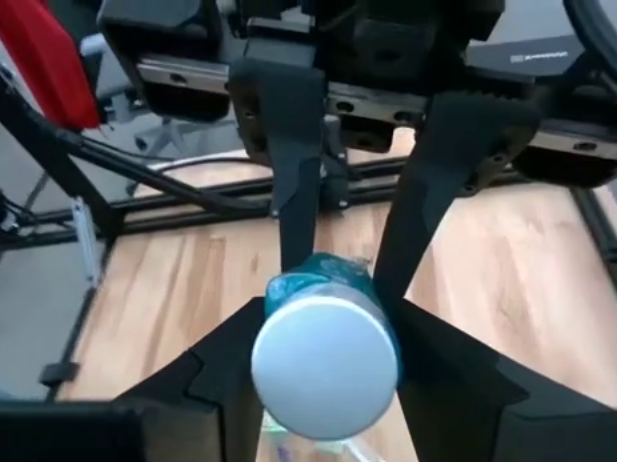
Determine whether the cap at pixel (327, 366) is wider than 5.4 cm. (Y/N)
N
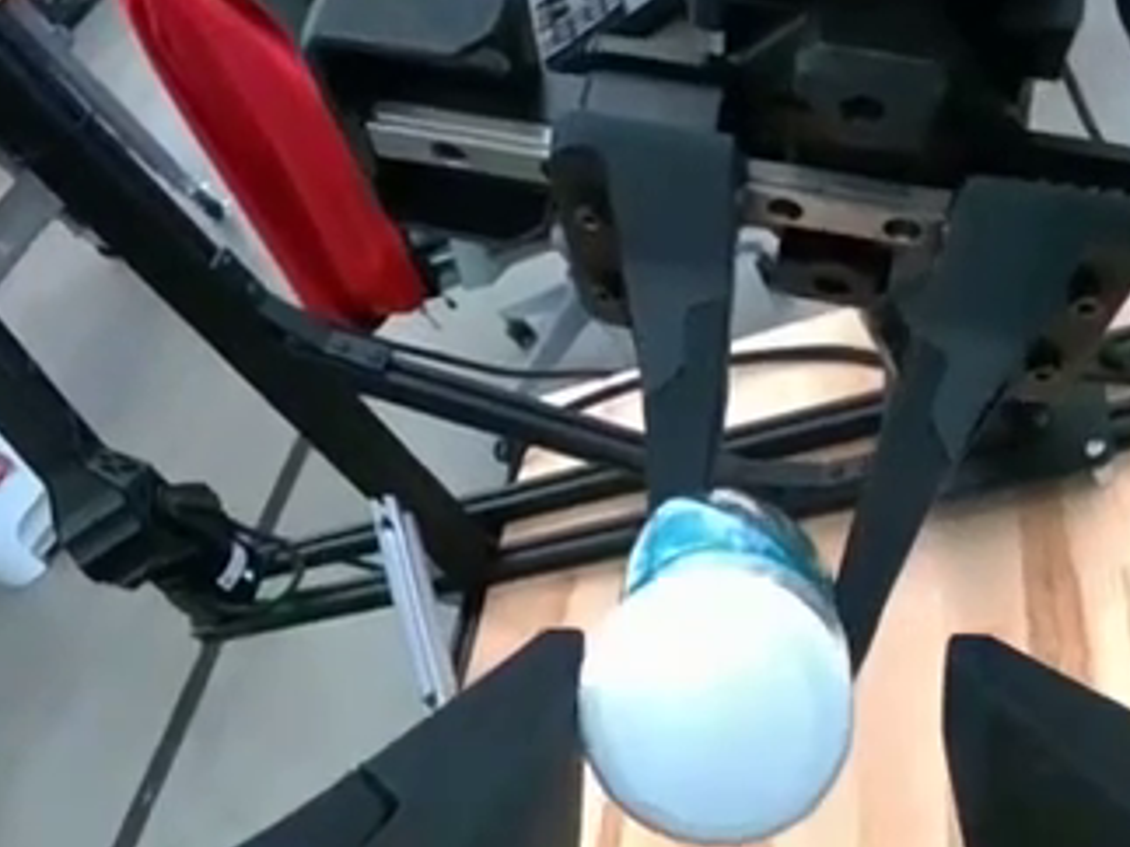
Determine whether the white cap at pixel (718, 701) is wider than 3.9 cm. (Y/N)
N
